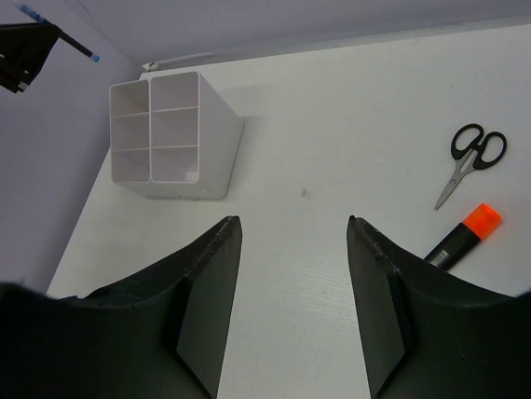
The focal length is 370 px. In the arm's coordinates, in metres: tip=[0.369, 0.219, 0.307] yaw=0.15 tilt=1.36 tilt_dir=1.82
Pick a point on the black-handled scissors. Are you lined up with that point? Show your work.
Black-handled scissors: pixel (476, 147)
Where the gripper would land, going straight down: (415, 313)
Error right in the image ≈ 0.099 m
Error up in the image ≈ 0.178 m
Image right, in the arm's axes = (cos(yaw), sin(yaw)) = (cos(0.15), sin(0.15)) = (0.989, 0.149)
Image up, in the arm's axes = (-sin(yaw), cos(yaw)) = (-0.149, 0.989)
Move = error right × image right + error up × image up = 0.099 × (0.989, 0.149) + 0.178 × (-0.149, 0.989) = (0.071, 0.191) m
New position = tip + move = (0.369, 0.219) + (0.071, 0.191) = (0.440, 0.410) m
Distance to move = √(0.071² + 0.191²) = 0.204 m
Lined up (within 0.02 m)? 0.204 ≥ 0.02, so no
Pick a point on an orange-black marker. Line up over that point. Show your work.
Orange-black marker: pixel (484, 219)
Where the gripper would land, going straight down: (415, 313)
Error right in the image ≈ 0.087 m
Error up in the image ≈ 0.087 m
Image right, in the arm's axes = (cos(yaw), sin(yaw)) = (cos(0.15), sin(0.15)) = (0.989, 0.149)
Image up, in the arm's axes = (-sin(yaw), cos(yaw)) = (-0.149, 0.989)
Move = error right × image right + error up × image up = 0.087 × (0.989, 0.149) + 0.087 × (-0.149, 0.989) = (0.073, 0.099) m
New position = tip + move = (0.369, 0.219) + (0.073, 0.099) = (0.442, 0.318) m
Distance to move = √(0.073² + 0.099²) = 0.123 m
Lined up before the move (within 0.02 m)? 0.123 ≥ 0.02, so no
